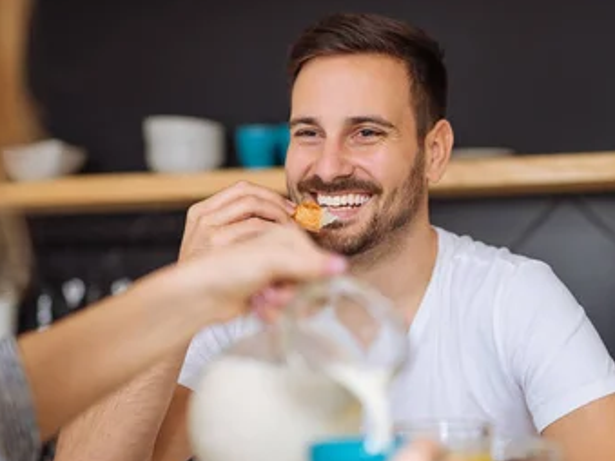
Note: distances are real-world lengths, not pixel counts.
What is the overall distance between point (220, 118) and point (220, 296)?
6.90ft

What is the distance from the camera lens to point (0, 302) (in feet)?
10.3

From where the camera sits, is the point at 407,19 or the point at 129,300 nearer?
the point at 129,300

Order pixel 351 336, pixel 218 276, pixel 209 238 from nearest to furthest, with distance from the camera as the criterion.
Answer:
pixel 351 336, pixel 218 276, pixel 209 238

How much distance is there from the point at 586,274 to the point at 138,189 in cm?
99

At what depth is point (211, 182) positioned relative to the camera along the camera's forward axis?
9.11 feet

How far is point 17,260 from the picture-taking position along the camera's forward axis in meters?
1.08

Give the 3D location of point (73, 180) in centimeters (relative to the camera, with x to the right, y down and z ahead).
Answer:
(-52, -11, 293)

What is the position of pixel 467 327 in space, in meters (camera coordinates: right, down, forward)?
(0.24, 0.14, 1.95)

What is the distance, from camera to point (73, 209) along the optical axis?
322 centimetres

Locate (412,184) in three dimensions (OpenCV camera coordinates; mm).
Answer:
(172, -76, 2143)

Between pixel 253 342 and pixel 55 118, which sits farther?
pixel 55 118

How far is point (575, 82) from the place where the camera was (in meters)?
2.86

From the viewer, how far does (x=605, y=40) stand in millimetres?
2848

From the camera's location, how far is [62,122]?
332cm

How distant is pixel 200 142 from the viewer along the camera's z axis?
9.63 feet

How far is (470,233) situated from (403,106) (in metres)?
0.82

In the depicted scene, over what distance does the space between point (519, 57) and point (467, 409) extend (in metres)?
1.23

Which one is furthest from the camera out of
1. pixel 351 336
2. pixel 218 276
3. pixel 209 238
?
pixel 209 238

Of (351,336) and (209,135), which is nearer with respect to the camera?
(351,336)

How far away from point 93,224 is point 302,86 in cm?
122

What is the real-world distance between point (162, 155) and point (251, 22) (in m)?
0.44

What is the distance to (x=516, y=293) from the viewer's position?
1.94 metres
